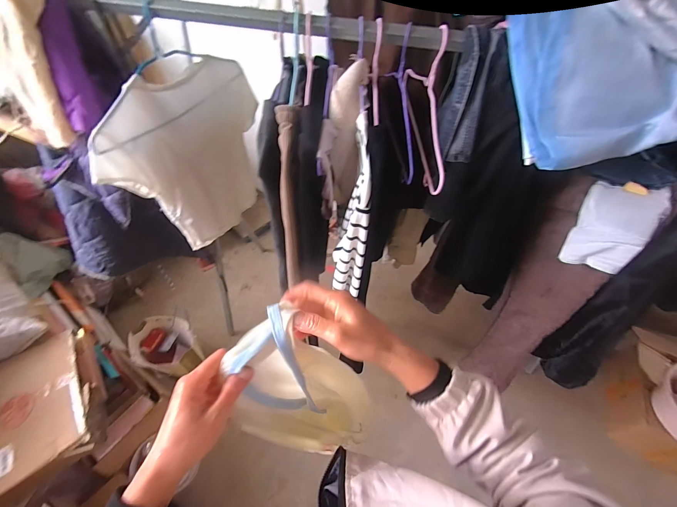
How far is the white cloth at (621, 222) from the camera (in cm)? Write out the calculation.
Edge pixels: (559, 259), (670, 191)
Real size ~ 28.1 cm
Size in the image = sqrt((670 - 559)**2 + (259 - 191)**2) = 130 px
Focal length ~ 300 px
Distance = focal length * real size / size in the image = 300 * 28.1 / 130 = 64.8 cm
